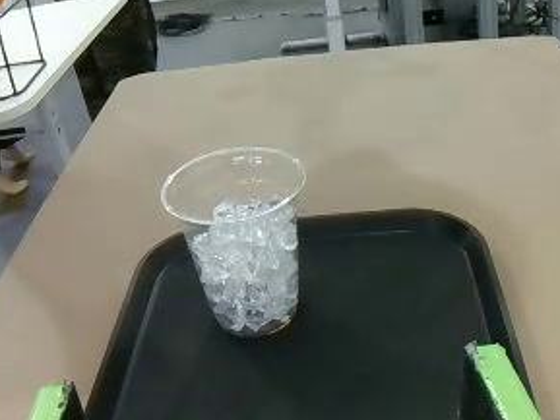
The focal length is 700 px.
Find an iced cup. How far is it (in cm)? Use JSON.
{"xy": [239, 244], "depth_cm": 42.9}
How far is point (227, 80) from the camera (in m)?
0.874
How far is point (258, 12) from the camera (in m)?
3.931
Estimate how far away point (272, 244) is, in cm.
43.4
